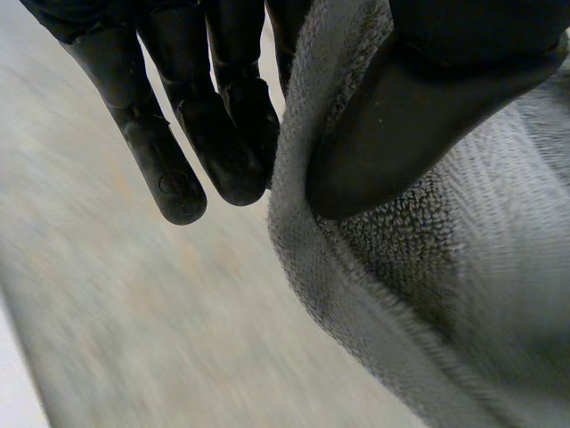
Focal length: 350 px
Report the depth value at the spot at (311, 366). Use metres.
Depth: 0.505 m.
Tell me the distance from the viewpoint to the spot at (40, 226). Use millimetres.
541 mm.
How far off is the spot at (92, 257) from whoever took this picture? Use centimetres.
53.4 cm from the camera.
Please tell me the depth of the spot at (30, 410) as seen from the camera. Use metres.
The camera is 0.477 m from the spot at (30, 410).
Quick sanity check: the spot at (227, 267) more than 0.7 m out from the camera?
no
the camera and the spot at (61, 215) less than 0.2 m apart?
no
